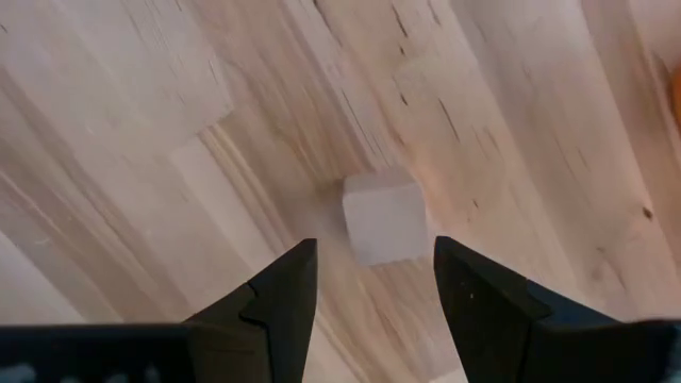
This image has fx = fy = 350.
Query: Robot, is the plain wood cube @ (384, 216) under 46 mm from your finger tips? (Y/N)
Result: Y.
